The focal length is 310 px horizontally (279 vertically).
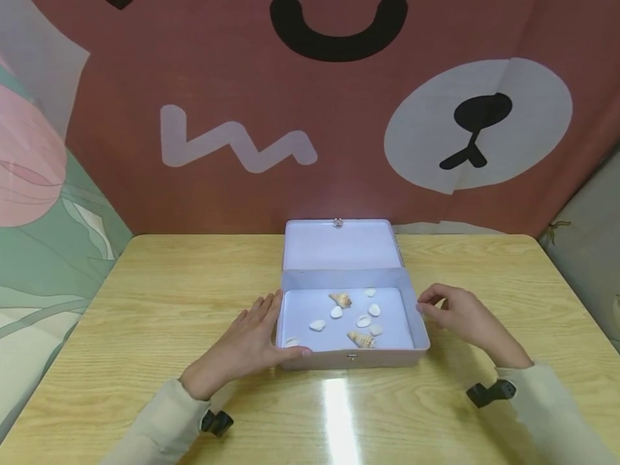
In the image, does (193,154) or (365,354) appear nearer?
(365,354)

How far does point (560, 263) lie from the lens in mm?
674

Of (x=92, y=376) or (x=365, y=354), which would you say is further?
(x=92, y=376)

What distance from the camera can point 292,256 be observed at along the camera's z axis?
0.632 meters

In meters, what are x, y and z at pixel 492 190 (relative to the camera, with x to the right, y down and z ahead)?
(0.397, -0.101, 0.641)

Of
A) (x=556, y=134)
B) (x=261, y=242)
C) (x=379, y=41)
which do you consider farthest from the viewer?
(x=261, y=242)

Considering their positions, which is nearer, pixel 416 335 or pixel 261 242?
pixel 416 335

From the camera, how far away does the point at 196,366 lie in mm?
408

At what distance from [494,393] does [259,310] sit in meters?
0.370

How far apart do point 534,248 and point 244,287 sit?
2.259 ft

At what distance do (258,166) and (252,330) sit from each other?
335 mm

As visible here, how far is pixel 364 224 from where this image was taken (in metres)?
0.724

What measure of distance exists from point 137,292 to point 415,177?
2.072 feet

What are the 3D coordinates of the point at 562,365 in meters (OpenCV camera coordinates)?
(0.447, 0.262, 0.513)

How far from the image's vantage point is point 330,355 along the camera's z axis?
0.476 meters

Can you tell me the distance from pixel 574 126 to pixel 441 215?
0.296 metres

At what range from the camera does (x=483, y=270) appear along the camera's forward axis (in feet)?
2.213

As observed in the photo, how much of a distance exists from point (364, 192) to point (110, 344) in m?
0.582

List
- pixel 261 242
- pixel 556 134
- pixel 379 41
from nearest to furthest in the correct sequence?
1. pixel 379 41
2. pixel 556 134
3. pixel 261 242

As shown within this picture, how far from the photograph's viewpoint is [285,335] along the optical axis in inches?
22.17

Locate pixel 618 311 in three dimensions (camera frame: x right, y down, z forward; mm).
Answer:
(572, 163, 530)

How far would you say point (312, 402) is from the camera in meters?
0.479

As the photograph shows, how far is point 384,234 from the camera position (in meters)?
0.693
